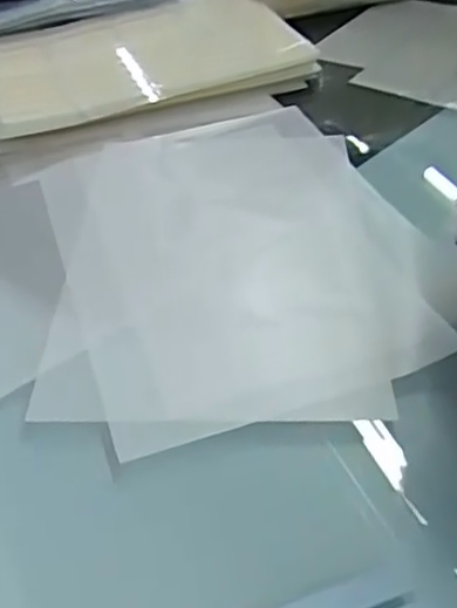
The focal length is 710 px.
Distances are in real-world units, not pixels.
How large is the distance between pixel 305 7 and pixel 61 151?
210 mm

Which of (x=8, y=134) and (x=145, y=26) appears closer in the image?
(x=8, y=134)

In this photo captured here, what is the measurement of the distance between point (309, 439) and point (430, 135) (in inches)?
8.71

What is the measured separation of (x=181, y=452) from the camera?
23.8cm

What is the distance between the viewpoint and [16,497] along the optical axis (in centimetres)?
23.2

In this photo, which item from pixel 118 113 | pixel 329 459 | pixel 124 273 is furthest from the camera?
pixel 118 113

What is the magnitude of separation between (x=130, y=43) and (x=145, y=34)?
1.2cm

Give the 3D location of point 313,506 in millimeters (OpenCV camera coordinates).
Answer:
(27, 65, 230)

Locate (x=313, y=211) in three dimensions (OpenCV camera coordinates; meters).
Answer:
(0.038, -0.042, 0.324)

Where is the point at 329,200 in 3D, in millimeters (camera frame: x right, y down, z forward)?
(46, -48, 330)

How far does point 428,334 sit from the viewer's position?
268mm

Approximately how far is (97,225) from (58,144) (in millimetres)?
84

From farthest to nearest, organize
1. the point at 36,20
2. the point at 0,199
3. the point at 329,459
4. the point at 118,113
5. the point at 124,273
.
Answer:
the point at 36,20 > the point at 118,113 > the point at 0,199 > the point at 124,273 > the point at 329,459

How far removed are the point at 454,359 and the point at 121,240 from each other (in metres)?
0.152

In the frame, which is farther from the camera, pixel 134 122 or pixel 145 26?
pixel 145 26

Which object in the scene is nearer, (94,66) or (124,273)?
(124,273)

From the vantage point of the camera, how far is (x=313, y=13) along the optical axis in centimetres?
48.8

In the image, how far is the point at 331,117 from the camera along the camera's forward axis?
0.437 meters

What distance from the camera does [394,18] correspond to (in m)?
0.482

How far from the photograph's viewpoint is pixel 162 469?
0.772 feet

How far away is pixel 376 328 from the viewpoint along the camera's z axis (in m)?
0.273

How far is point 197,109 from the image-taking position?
15.72 inches

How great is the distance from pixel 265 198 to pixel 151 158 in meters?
0.071
